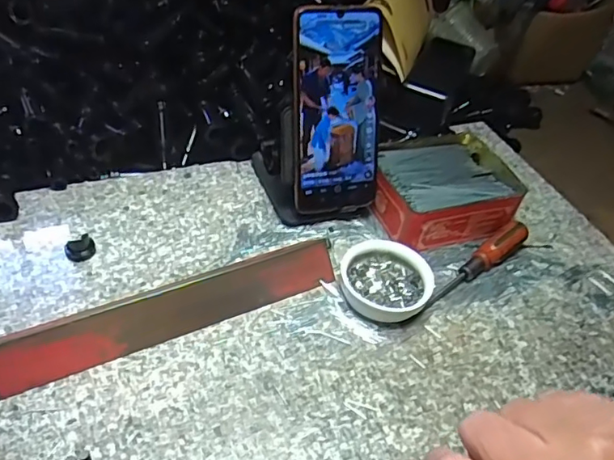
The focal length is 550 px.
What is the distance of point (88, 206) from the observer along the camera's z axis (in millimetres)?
495

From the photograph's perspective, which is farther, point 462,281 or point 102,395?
point 462,281

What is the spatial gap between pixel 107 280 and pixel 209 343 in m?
0.103

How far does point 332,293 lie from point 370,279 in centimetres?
3.5

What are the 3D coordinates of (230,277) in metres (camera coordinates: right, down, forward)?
(-0.059, 0.037, 0.422)

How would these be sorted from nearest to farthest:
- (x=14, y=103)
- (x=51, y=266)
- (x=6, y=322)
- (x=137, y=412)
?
(x=137, y=412) < (x=6, y=322) < (x=51, y=266) < (x=14, y=103)

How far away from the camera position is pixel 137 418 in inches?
13.97

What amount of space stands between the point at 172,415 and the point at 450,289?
0.824 feet

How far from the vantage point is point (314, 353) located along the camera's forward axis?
0.410 m

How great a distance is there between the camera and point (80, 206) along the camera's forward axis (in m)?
0.493

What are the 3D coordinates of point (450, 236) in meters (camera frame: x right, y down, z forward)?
(0.132, 0.006, 0.519)

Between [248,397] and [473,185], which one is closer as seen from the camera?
[248,397]

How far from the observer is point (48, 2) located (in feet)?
1.778

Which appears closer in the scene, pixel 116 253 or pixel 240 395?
pixel 240 395

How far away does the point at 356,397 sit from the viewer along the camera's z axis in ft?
1.273

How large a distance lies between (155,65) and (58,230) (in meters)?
0.207

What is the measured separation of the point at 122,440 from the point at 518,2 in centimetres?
67.1

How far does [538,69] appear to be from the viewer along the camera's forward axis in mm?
839

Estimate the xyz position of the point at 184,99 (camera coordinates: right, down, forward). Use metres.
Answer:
(-0.128, -0.135, 0.573)

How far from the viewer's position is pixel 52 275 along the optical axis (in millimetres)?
433

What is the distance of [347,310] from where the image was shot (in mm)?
443

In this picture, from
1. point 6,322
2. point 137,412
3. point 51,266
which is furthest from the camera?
point 51,266

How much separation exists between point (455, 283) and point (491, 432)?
26.3 centimetres
